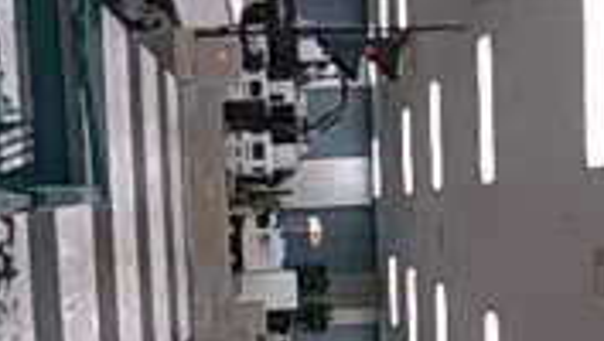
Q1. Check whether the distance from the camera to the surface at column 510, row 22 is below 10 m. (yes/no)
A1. Yes

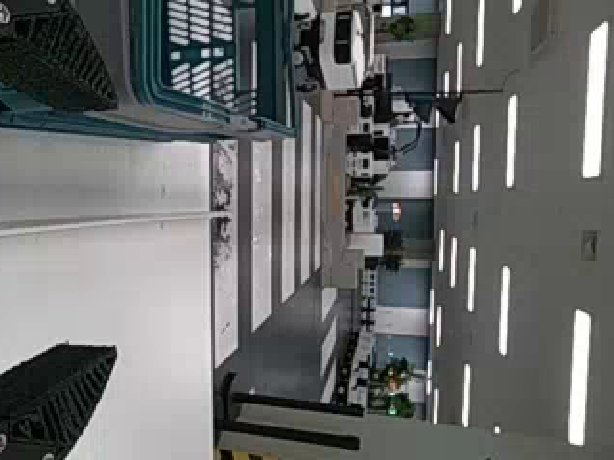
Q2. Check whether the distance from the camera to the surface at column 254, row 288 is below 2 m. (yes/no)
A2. No

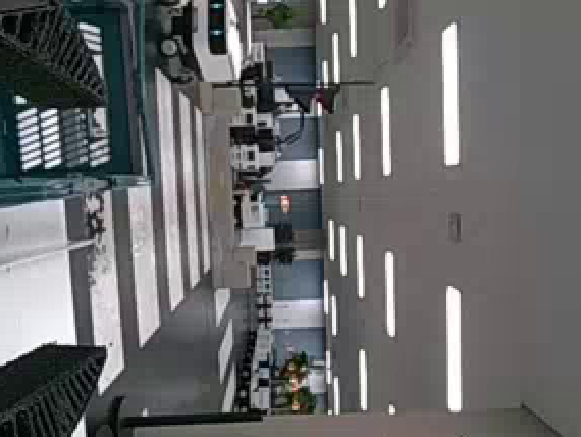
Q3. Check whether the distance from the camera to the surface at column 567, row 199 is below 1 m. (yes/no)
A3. No

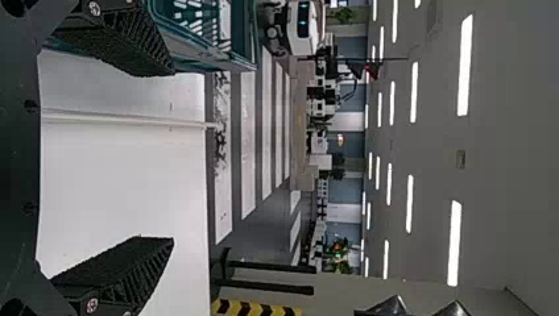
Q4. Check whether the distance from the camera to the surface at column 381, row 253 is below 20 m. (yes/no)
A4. Yes

